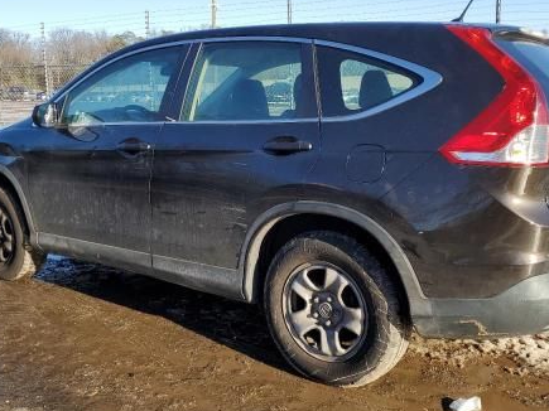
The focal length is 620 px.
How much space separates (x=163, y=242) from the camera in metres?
3.72

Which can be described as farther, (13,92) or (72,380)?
(13,92)

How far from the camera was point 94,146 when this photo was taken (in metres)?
4.04

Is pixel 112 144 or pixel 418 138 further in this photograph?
pixel 112 144

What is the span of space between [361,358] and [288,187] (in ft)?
3.00

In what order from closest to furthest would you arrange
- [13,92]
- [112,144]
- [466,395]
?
[466,395]
[112,144]
[13,92]

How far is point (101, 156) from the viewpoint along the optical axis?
13.1 ft

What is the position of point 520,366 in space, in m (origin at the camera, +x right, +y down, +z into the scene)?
(1.35, 0.88, 3.36)

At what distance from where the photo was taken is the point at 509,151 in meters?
2.59

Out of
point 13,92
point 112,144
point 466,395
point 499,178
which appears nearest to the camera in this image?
point 499,178

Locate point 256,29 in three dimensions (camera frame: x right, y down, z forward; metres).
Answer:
(-0.10, -0.99, 3.49)

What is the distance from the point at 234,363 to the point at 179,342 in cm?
47

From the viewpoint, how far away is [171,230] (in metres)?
3.66

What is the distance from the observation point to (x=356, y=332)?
3.04 metres

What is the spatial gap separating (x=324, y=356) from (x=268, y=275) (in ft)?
1.67

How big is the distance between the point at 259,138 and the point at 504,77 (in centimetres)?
123

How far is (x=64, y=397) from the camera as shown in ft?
10.2

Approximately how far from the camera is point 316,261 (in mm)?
3105

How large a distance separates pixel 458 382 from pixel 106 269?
10.8ft

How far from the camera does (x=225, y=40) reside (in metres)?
3.62

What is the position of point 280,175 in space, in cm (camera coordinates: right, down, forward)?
(3, -15, 310)

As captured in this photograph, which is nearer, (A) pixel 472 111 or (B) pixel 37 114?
(A) pixel 472 111

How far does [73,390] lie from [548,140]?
2.59 meters
